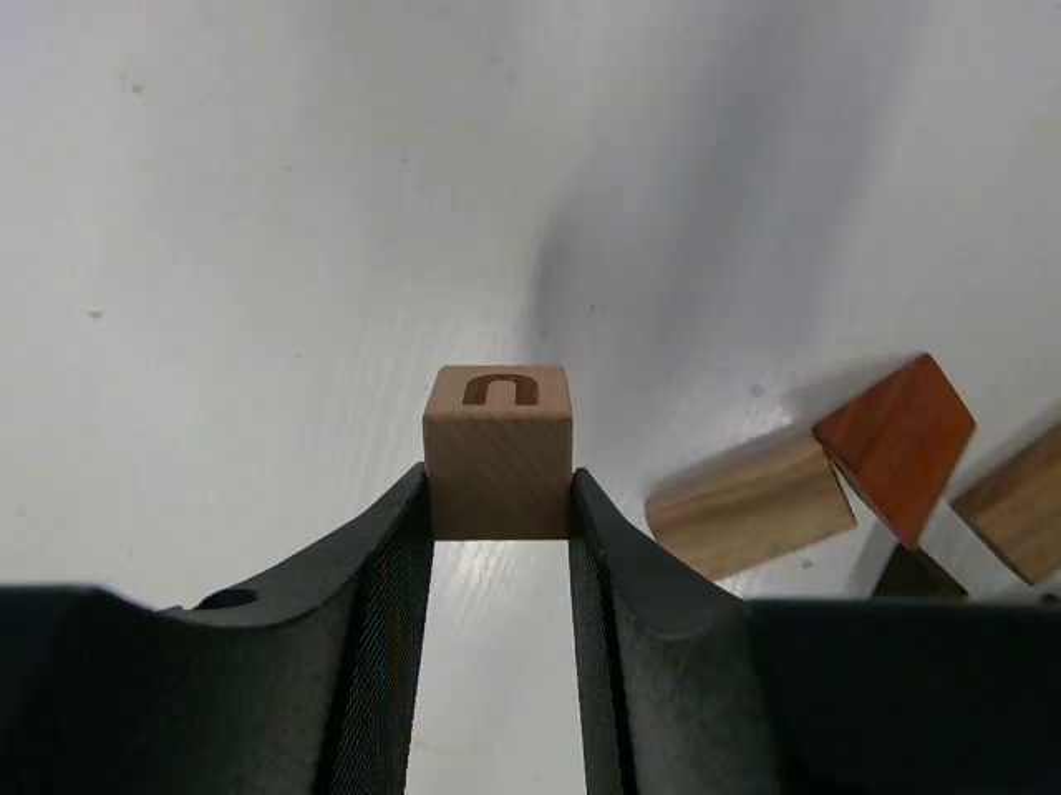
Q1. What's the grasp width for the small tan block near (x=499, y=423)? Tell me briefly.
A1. I'd put it at 2.9cm.

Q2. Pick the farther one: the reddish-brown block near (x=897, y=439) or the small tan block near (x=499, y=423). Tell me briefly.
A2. The reddish-brown block is more distant.

